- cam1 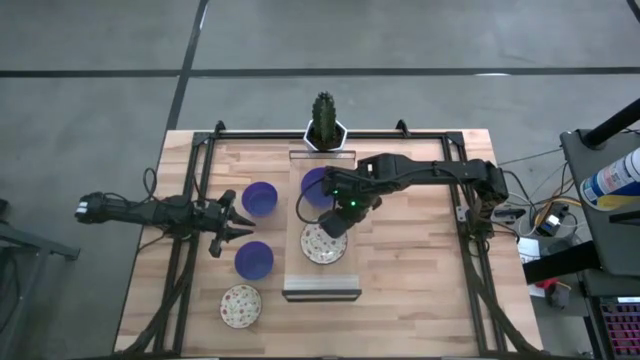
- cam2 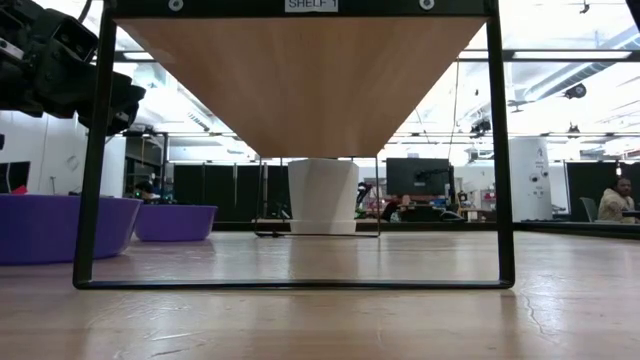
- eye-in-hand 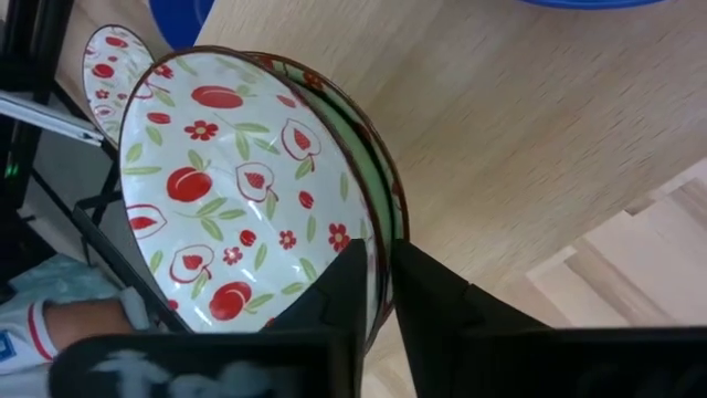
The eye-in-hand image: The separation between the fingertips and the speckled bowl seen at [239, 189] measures 81 mm.
